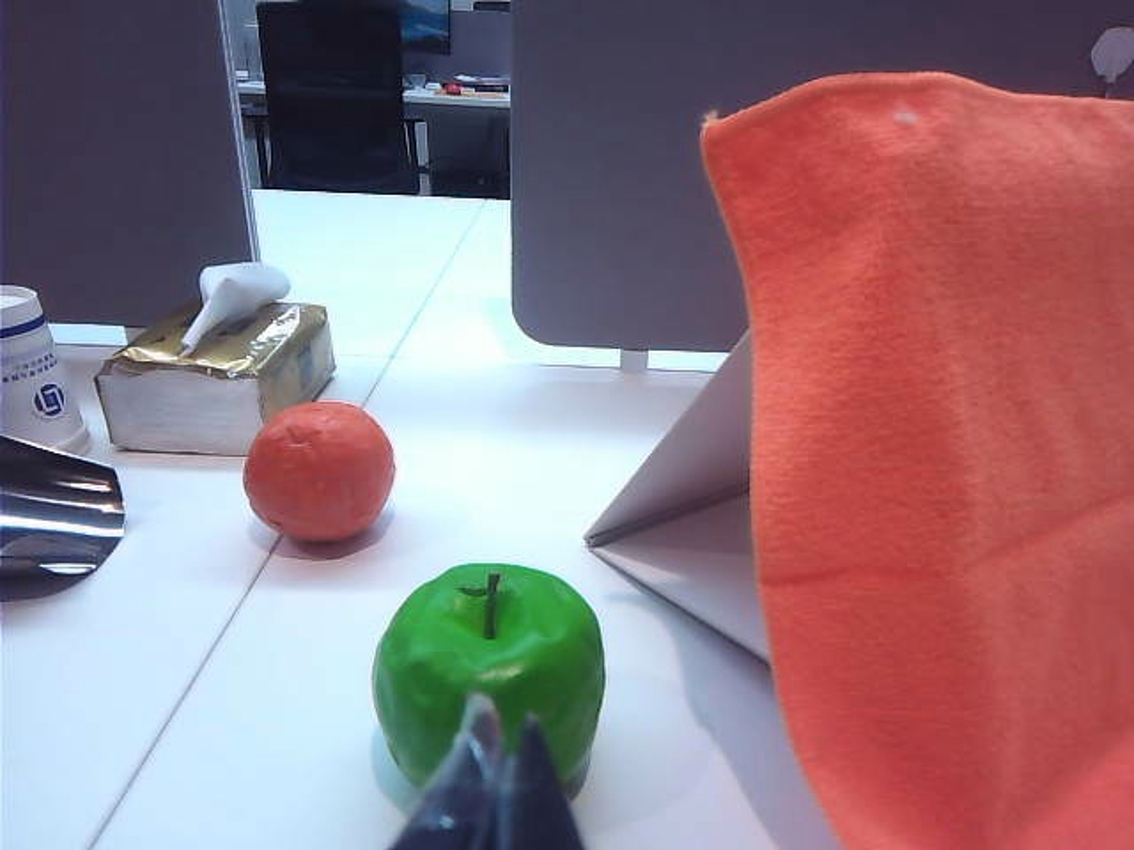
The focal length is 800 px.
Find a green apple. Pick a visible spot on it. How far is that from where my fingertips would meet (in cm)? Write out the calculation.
Where the fingertips would meet: pixel (503, 749), depth ≈ 9.5 cm
Green apple: pixel (491, 682), depth ≈ 24.9 cm
Forward = object depth − fingertip depth = 24.9 − 9.5 = 15.4 cm
Right of the fingertips ≈ -1.9 cm
Down from the fingertips ≈ 4.1 cm
Straight-line distance = √(forward² + right² + down²) = √(15.4² + (-1.9)² + 4.1²) = 16.0 cm
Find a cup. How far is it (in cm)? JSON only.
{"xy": [36, 370], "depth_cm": 46.6}
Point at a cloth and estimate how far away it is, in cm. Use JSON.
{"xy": [939, 463], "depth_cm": 24.4}
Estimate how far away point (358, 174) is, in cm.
295.7
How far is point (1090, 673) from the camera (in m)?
0.294
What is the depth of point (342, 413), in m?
0.404
